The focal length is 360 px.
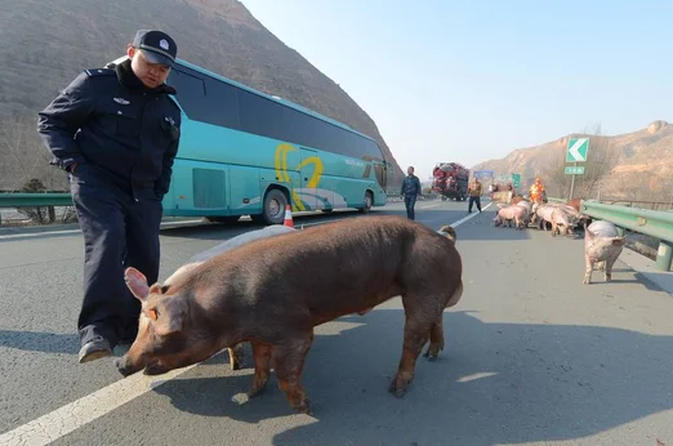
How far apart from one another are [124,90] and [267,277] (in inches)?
70.7

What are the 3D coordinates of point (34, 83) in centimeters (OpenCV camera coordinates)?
(-2881, -1331, 3516)

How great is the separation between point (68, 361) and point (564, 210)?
11719 mm

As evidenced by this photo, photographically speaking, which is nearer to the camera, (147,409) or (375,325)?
(147,409)

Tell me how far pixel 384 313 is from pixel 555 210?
8982 mm

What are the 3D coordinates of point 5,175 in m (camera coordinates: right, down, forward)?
(-13.11, -1.85, 14.55)

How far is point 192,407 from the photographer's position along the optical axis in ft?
7.04

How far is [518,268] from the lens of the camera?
19.4ft

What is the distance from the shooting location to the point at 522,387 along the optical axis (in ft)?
7.72

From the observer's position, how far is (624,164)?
2649 inches

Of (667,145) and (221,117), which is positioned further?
(667,145)

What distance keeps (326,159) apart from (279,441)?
12.8m

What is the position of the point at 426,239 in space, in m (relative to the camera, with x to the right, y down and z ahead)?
(0.61, 0.11, 2.41)

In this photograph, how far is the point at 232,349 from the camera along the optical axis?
8.55ft

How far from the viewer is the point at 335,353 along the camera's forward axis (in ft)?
9.48

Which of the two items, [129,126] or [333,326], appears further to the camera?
[333,326]

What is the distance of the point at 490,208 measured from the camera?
24220 mm

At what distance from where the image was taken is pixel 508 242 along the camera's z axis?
28.5ft

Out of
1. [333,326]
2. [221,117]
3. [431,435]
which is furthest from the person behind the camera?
[221,117]

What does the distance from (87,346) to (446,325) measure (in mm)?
2945

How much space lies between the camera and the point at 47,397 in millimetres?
2189

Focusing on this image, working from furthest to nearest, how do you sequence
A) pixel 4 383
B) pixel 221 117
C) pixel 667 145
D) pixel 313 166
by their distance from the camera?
1. pixel 667 145
2. pixel 313 166
3. pixel 221 117
4. pixel 4 383

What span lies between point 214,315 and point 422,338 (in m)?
1.34
